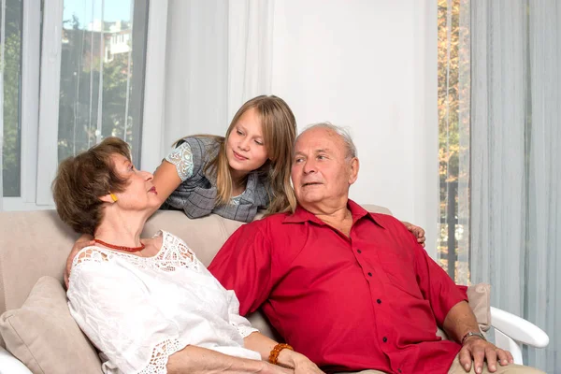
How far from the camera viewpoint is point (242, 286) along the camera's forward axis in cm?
199

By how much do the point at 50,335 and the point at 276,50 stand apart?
2.61 meters

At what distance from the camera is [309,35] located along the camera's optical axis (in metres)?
3.79

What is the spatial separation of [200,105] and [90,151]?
1.45 meters

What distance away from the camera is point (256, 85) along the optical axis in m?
3.40

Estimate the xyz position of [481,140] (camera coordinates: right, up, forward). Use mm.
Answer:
(1167, 269, 3645)

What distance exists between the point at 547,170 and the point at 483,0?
105 cm

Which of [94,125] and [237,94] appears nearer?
[94,125]

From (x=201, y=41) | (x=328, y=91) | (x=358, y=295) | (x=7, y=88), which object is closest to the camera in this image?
(x=358, y=295)

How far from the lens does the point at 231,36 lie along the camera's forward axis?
3.37 metres

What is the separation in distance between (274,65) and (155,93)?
916 mm

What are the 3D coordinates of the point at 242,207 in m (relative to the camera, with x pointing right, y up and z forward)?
(-0.14, -0.08, 2.35)

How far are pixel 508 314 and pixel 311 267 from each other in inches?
28.6

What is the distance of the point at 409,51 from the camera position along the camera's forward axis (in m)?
4.07

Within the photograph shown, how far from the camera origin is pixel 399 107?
407 centimetres

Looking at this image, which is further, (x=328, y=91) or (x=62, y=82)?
(x=328, y=91)

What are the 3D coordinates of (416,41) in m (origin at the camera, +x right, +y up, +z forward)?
(0.87, 0.93, 4.02)

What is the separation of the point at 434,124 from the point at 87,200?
2655 millimetres

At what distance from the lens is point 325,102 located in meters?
3.87

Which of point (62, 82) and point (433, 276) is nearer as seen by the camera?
point (433, 276)

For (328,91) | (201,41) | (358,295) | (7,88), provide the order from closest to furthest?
(358,295) → (7,88) → (201,41) → (328,91)

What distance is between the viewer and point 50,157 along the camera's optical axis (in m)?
2.74

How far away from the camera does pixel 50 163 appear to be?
274cm
